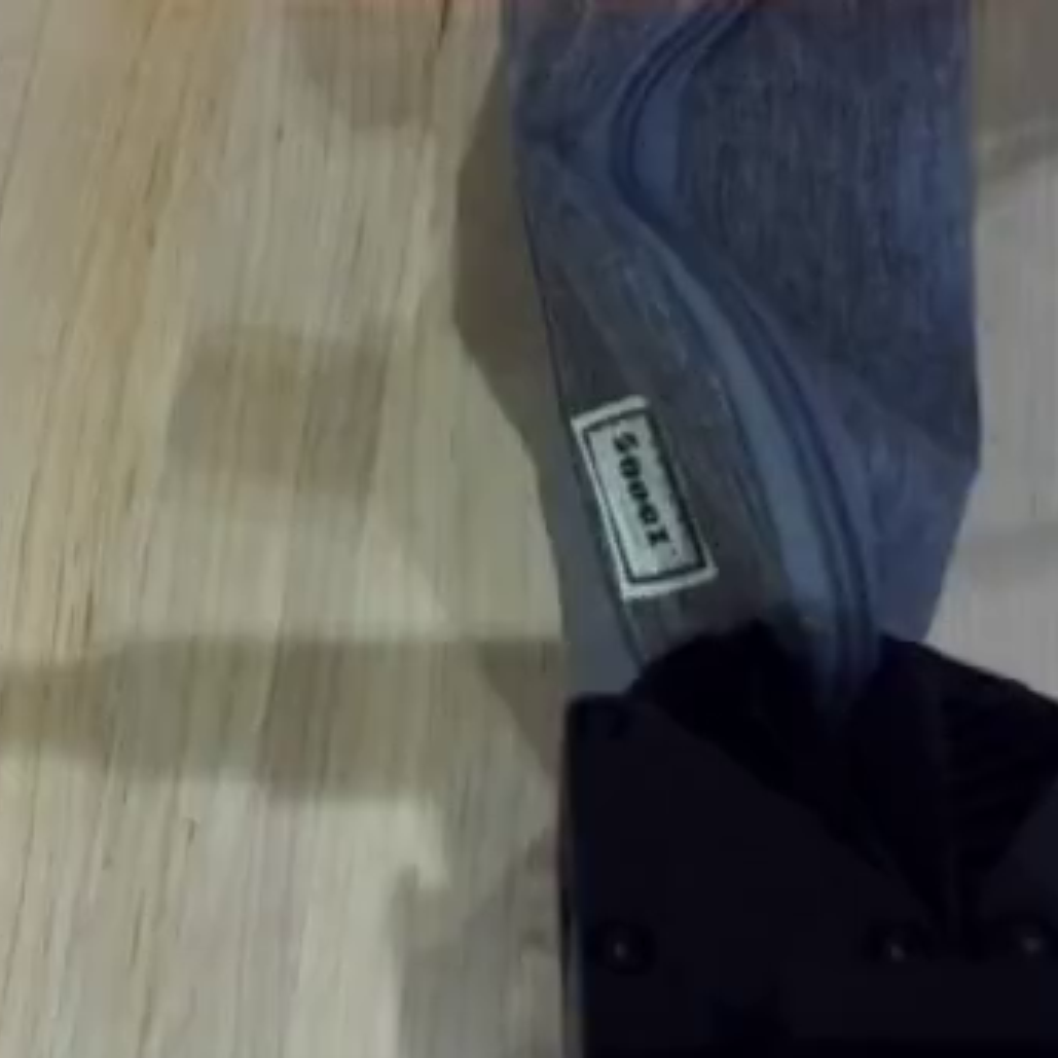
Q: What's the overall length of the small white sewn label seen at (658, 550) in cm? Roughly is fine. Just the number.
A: 3
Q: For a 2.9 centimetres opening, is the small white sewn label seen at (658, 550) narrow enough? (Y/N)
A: Y
